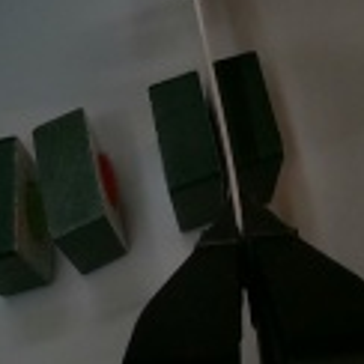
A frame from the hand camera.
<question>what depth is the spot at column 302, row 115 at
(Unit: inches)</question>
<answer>I'd say 8.4 in.</answer>
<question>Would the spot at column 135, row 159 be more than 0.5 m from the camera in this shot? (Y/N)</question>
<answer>N</answer>
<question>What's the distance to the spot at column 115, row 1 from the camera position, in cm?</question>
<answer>Close to 24.4 cm.</answer>
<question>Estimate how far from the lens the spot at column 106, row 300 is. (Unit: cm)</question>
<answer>Looks like 20.0 cm.</answer>
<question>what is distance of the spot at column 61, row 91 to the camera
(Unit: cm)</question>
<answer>About 23.2 cm.</answer>
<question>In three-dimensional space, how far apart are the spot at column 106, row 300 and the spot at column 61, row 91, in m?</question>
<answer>Roughly 0.081 m in a straight line.</answer>
